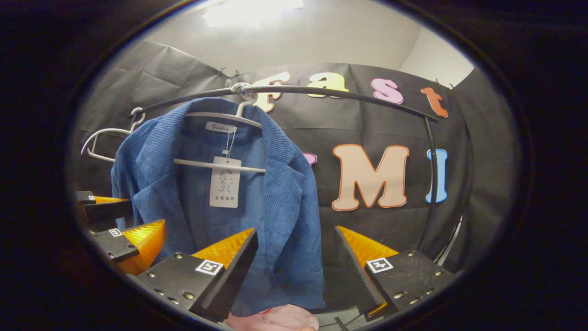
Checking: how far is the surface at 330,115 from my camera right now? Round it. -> The camera is 64 centimeters from the surface at 330,115.
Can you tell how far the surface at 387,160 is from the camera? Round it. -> Approximately 54 centimeters.
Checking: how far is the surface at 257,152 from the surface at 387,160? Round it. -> Roughly 53 centimeters in a straight line.
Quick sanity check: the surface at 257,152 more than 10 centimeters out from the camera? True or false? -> true
